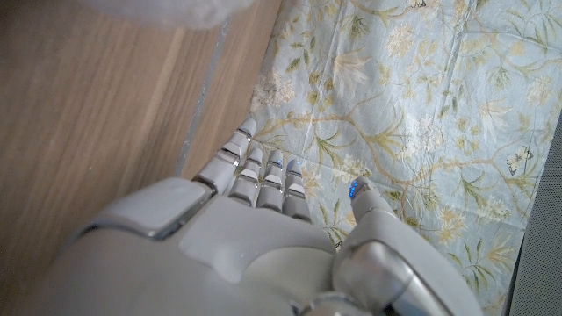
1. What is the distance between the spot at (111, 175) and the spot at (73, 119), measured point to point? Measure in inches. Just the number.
2.0
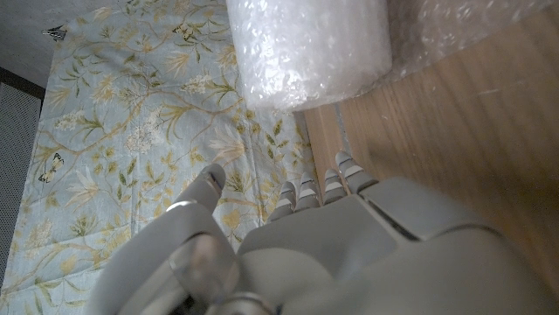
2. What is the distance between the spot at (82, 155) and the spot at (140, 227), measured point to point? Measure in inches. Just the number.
12.0
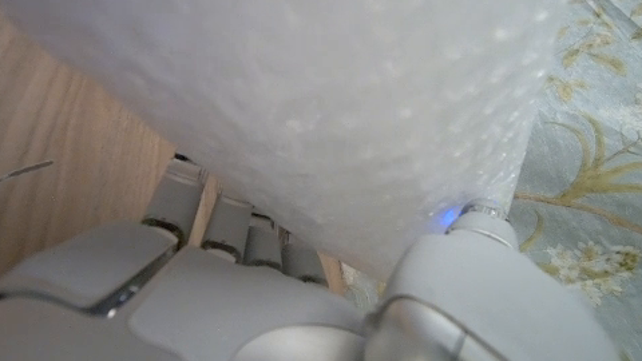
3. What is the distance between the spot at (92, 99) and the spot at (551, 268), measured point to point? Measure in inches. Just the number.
21.1
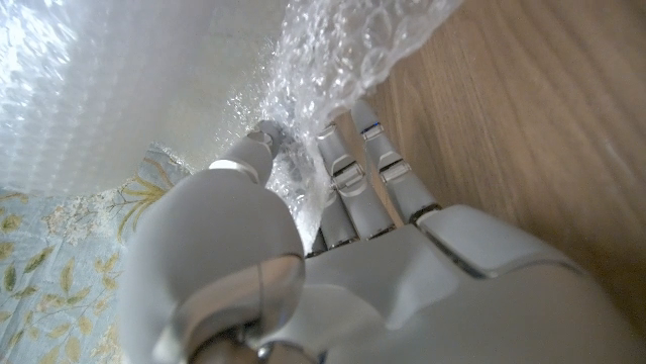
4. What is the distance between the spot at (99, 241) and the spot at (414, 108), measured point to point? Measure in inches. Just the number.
21.7
